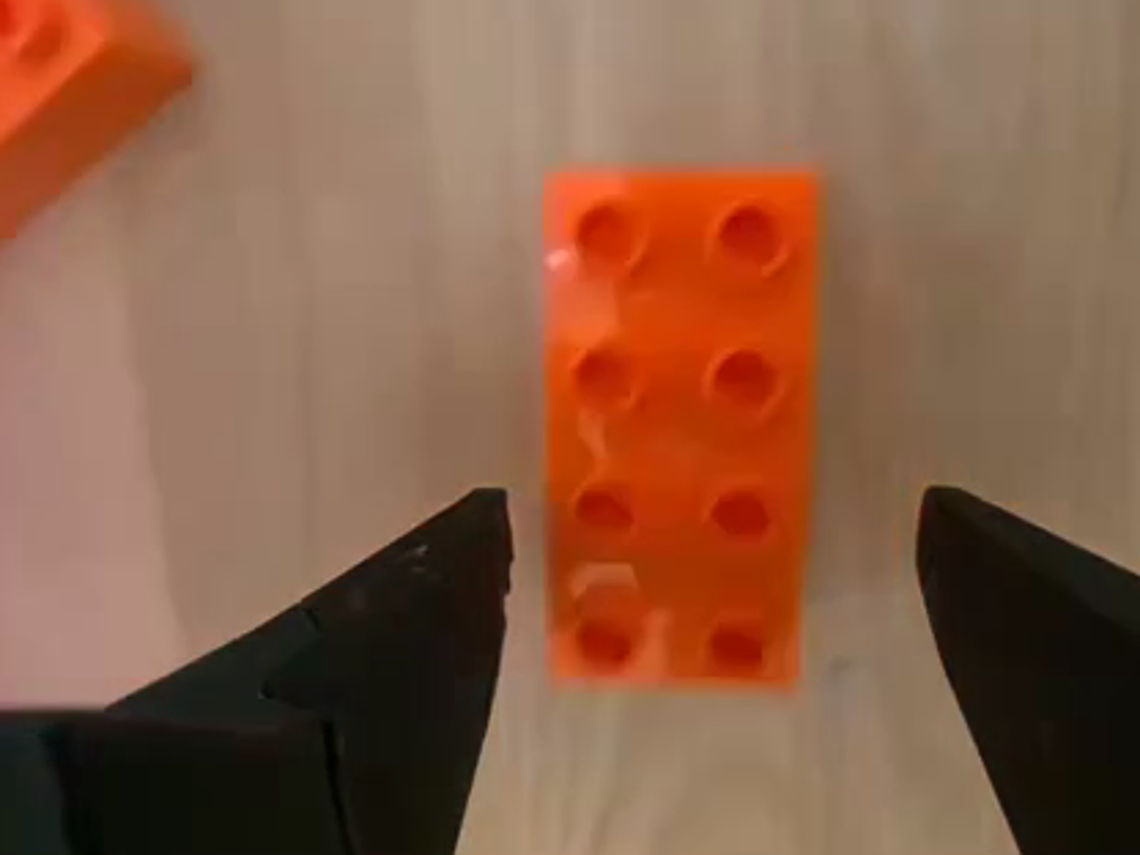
> Set the gripper width for the orange brick at <680, 423>: how wide is it?
1) 47 millimetres
2) 31 millimetres
2
> Longest visible extent of the orange brick at <680, 423>?
1) 33 millimetres
2) 61 millimetres
2
